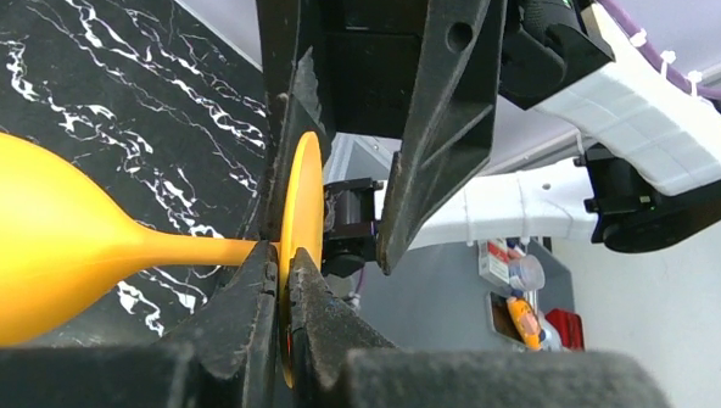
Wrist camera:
Which is closer: the spot at column 115, row 32, the spot at column 669, row 288?
The spot at column 115, row 32

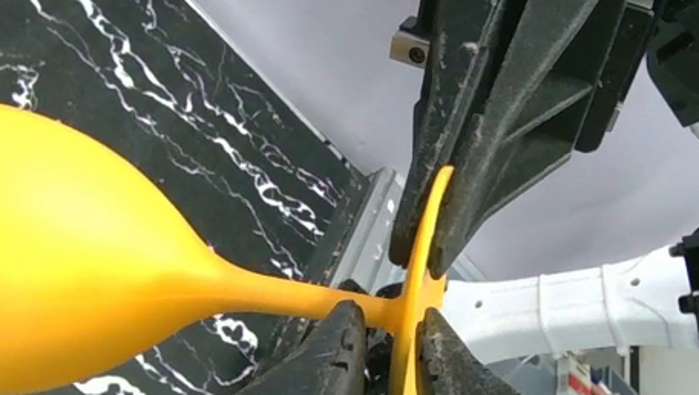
Which is closer: the spot at column 284, row 354, the spot at column 356, row 112?
The spot at column 284, row 354

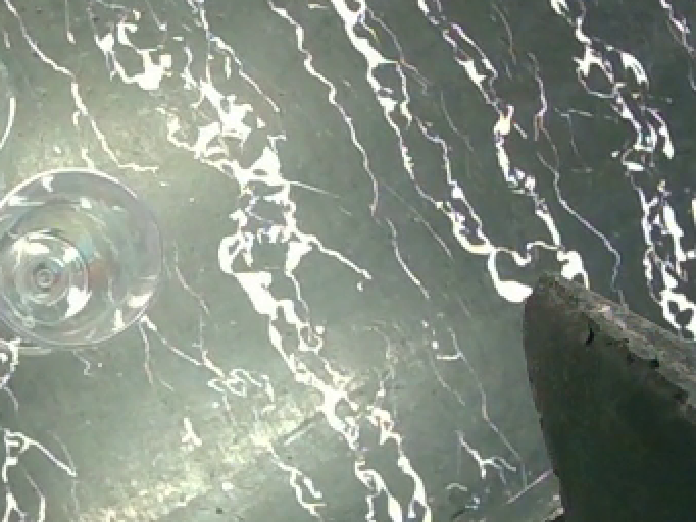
Which is closer: the spot at column 50, row 172, the spot at column 645, row 431?
The spot at column 645, row 431

